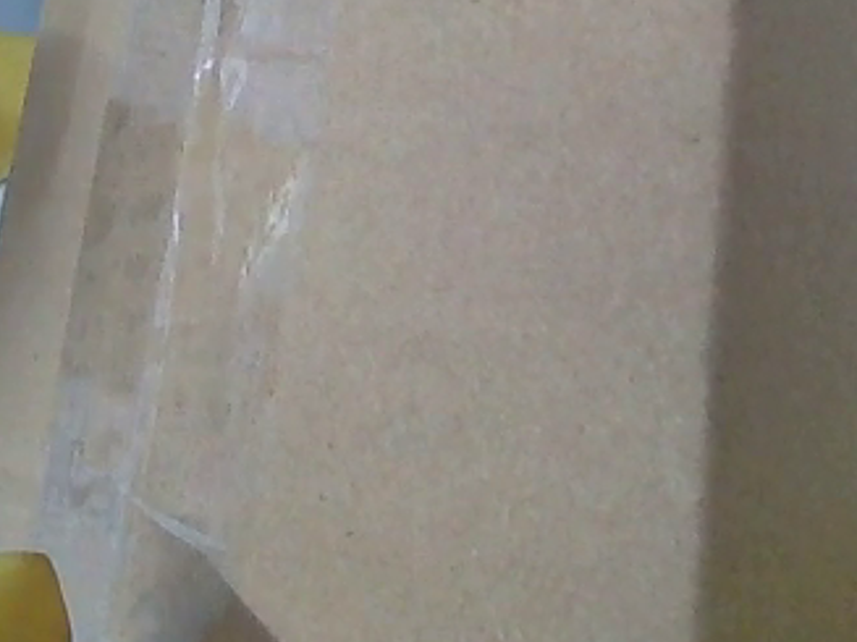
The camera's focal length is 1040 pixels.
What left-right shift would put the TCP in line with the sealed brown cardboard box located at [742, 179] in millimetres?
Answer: Right: 15 mm
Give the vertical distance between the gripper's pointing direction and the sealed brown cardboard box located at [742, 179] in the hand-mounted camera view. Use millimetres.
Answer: Up: 41 mm
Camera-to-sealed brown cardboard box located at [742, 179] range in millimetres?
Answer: 78 mm
